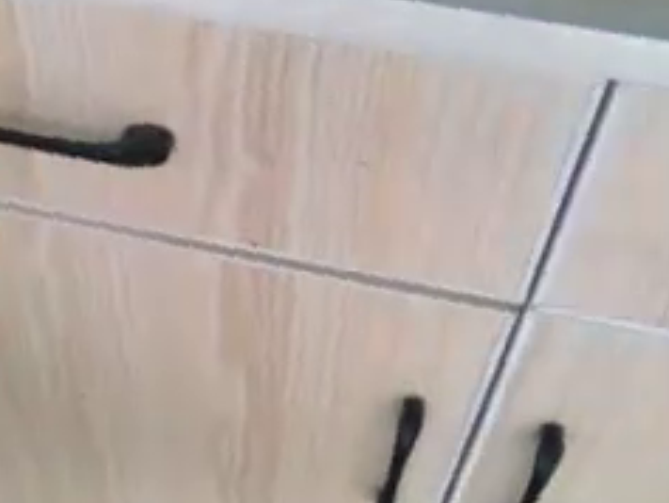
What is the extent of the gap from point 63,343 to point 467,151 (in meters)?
0.294

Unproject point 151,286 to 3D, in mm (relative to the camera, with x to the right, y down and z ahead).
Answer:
(-98, 18, 481)

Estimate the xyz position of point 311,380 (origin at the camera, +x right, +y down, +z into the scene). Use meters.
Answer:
(-0.014, 0.074, 0.532)

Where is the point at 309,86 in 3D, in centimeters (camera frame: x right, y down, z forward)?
(-1.1, -6.4, 35.5)

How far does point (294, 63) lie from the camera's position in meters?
0.346

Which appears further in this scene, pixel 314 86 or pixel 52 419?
pixel 52 419

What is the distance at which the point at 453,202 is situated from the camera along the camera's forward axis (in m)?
0.394

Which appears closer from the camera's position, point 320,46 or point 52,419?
point 320,46

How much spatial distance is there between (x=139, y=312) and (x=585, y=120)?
0.873 ft

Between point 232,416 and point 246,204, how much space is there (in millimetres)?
210

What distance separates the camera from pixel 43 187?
16.89 inches

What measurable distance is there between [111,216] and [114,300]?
0.249 ft

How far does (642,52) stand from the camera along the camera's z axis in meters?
0.341

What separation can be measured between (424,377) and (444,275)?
0.306 ft

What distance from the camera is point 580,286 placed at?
16.83 inches

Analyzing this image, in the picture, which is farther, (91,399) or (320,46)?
(91,399)

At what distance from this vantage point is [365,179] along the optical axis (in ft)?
1.284

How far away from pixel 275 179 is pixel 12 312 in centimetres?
21.5

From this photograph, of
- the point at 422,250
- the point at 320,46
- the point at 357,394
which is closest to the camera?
the point at 320,46

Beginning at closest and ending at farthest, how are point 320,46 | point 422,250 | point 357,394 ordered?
point 320,46 → point 422,250 → point 357,394

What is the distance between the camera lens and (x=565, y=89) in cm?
33.9

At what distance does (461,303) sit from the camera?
17.78 inches

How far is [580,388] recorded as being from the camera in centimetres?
49.7
